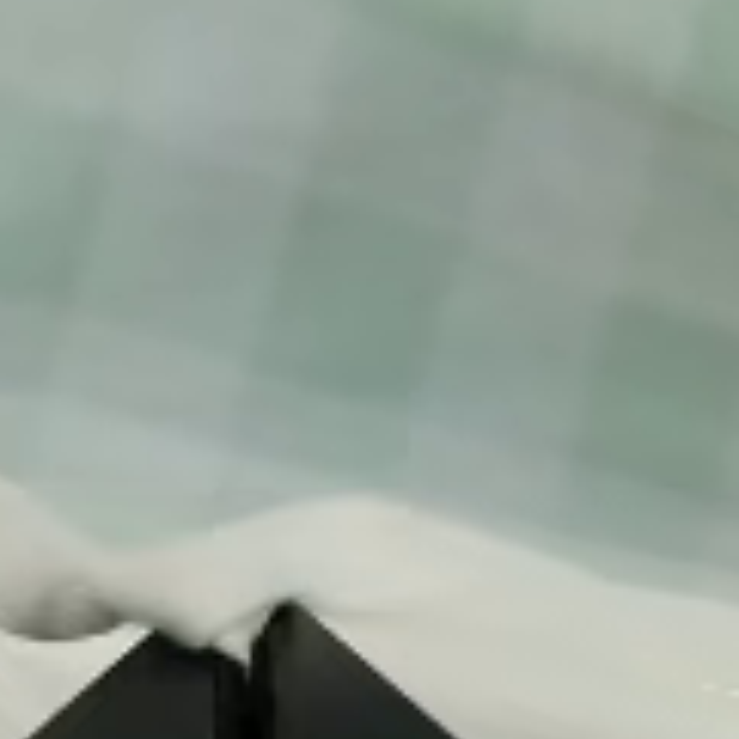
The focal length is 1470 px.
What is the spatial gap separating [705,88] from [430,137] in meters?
0.07

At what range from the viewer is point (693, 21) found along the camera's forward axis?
1.072 ft

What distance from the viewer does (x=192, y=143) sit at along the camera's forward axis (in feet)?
0.97

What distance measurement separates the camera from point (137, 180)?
0.955ft

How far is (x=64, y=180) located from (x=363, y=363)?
72 mm

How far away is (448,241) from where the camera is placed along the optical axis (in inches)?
12.28

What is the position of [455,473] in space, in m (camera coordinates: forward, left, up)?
(0.315, -0.018, -0.022)

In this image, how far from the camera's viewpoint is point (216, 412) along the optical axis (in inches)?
11.75

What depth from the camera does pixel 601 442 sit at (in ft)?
1.07

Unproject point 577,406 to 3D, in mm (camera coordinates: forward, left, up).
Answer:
(323, -45, -8)

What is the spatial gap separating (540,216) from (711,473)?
0.07 metres

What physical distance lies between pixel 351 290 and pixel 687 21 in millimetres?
96

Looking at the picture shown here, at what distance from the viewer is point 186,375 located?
0.972 feet

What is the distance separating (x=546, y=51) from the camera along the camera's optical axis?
317mm

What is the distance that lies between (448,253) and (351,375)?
0.03 metres

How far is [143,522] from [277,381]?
0.131 ft

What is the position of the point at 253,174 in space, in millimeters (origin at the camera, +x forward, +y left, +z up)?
(298, 24, 40)

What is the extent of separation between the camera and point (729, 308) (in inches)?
13.09
